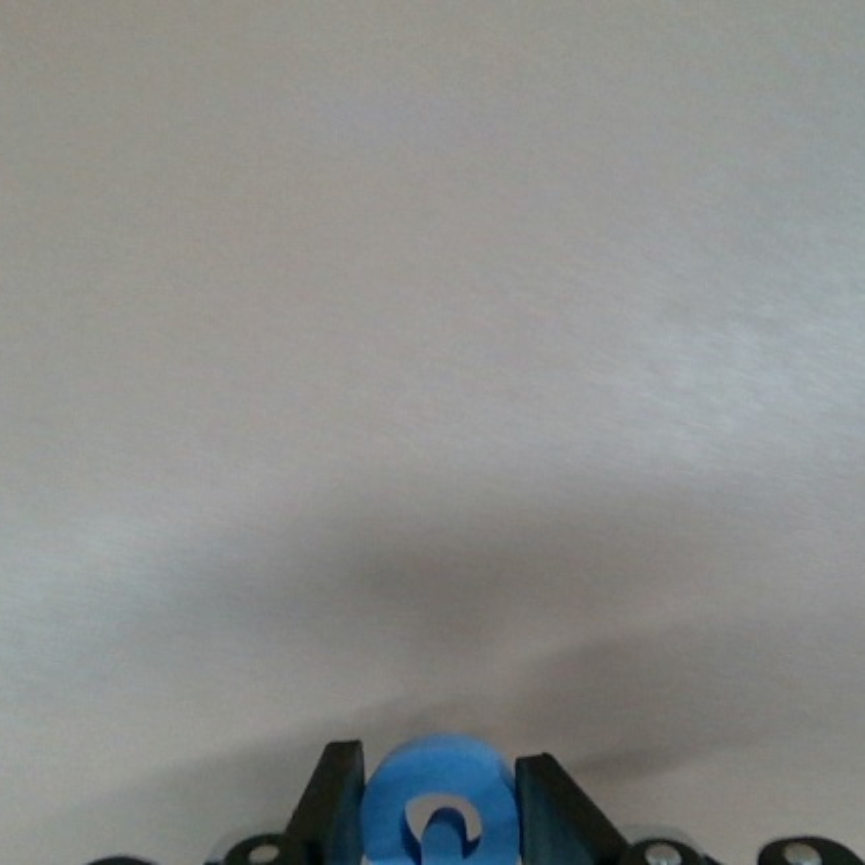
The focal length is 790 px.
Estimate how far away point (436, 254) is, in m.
0.190
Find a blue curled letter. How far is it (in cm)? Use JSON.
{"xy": [438, 823], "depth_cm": 14.4}
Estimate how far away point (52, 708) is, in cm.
20.8
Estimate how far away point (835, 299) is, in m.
0.178
